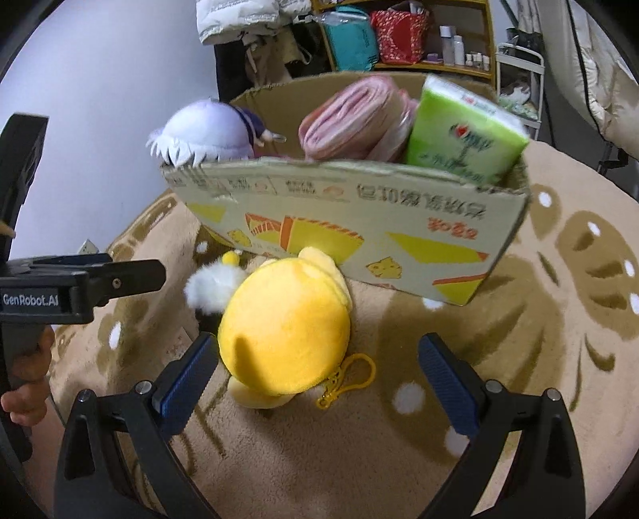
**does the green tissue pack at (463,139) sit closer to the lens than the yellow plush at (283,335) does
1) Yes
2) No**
1

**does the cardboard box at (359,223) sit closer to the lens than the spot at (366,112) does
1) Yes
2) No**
2

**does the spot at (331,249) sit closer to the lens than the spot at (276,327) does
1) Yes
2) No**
2

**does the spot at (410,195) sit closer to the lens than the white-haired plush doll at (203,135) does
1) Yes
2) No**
1

